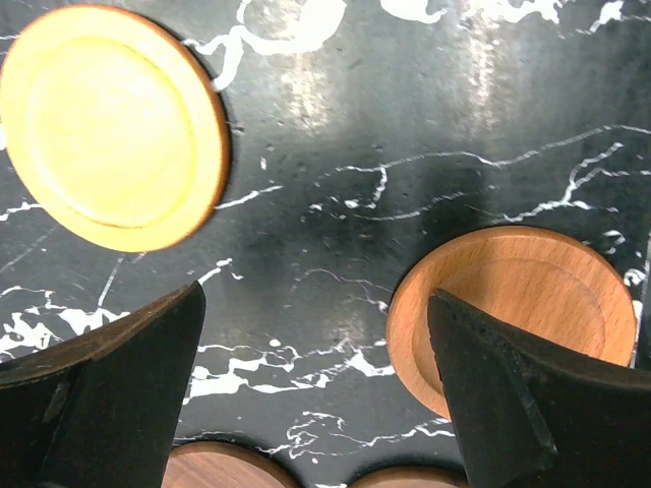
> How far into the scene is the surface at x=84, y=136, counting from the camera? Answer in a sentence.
That's 5.9 inches.
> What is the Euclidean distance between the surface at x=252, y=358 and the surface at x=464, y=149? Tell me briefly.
Best guess: 4.9 inches.
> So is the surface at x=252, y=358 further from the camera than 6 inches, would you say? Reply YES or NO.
YES
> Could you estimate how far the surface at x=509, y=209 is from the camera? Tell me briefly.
Looks like 5.6 inches.
